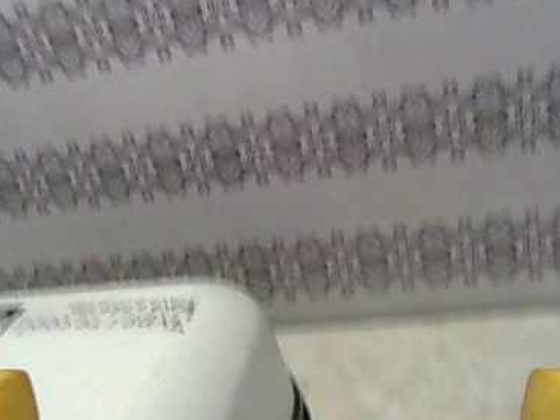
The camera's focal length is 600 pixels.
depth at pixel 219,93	0.53 meters
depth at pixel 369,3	0.47 meters
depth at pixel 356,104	0.52 meters
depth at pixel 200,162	0.57 meters
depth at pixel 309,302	0.62 meters
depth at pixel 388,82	0.50 meters
